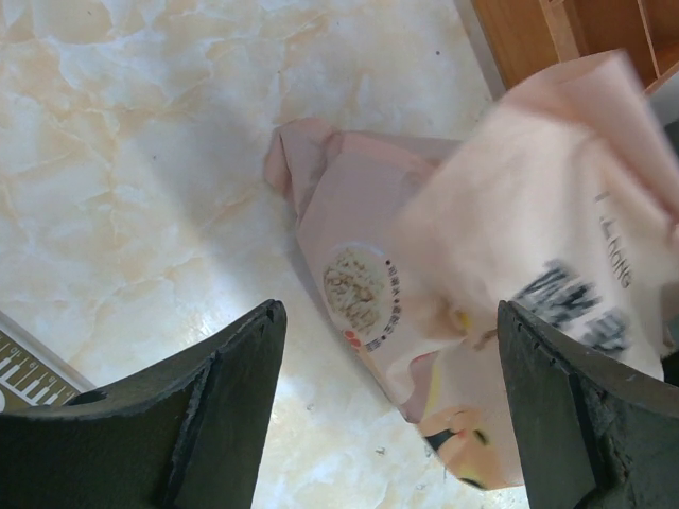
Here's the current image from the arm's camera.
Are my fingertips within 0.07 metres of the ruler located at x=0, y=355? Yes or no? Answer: No
